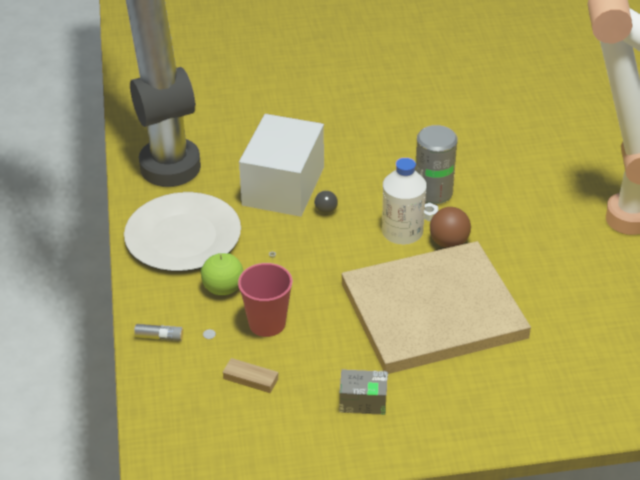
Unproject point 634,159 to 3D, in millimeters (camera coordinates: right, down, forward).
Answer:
(485, -124, 1924)

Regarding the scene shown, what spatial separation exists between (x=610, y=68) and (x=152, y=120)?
72.8 cm

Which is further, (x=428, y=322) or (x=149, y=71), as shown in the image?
(x=149, y=71)

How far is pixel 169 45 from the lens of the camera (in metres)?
2.00

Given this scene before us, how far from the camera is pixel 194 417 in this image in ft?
5.75

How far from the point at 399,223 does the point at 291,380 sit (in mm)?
337

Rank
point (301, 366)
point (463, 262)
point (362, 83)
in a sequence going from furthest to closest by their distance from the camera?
point (362, 83)
point (463, 262)
point (301, 366)

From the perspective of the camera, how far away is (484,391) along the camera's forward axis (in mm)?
1782

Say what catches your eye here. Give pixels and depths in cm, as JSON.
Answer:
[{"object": "can", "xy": [437, 162], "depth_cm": 201.7}, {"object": "box", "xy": [434, 307], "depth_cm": 187.1}]

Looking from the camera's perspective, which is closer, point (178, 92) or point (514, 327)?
point (514, 327)

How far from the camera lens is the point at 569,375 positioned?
1803mm

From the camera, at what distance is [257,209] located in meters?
2.08

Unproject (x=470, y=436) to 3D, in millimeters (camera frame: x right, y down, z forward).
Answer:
(208, 271, 1722)

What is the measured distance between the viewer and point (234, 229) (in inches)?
79.55

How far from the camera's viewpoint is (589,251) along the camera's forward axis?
1996mm

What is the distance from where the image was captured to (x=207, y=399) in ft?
5.82

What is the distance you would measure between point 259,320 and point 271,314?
2.4 cm

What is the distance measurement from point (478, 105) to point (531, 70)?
15.6cm
